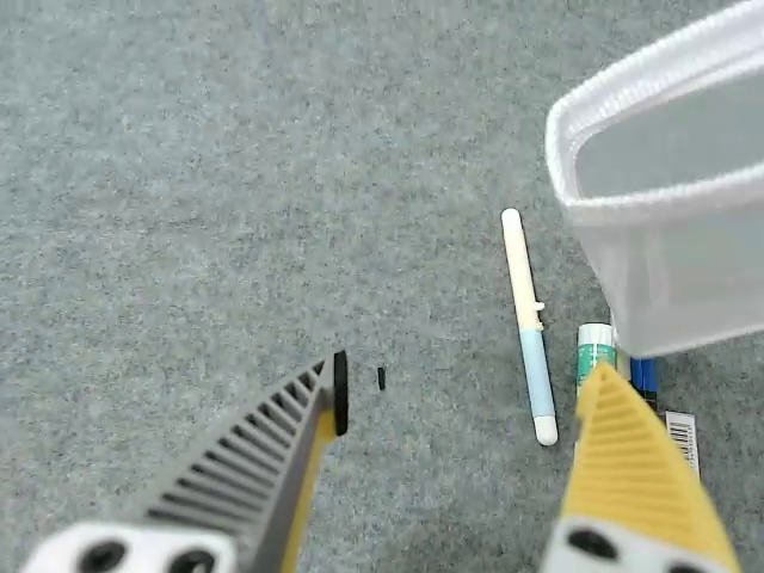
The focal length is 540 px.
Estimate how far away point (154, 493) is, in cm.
8.4
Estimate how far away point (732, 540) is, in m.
0.289
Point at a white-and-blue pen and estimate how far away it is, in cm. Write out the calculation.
Position in the image: (527, 305)
Edge pixels: (513, 209), (550, 444)
Apparent span = √((550 - 513)² + (444 - 209)²) = 238 px
True span ≈ 14.4 cm
Depth = focal length · true span / apparent span = 540 · 14.4 / 238 = 32.7 cm
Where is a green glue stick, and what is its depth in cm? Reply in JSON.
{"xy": [595, 337], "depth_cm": 31.5}
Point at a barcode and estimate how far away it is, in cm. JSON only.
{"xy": [681, 424], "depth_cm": 30.7}
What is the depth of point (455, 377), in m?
0.315
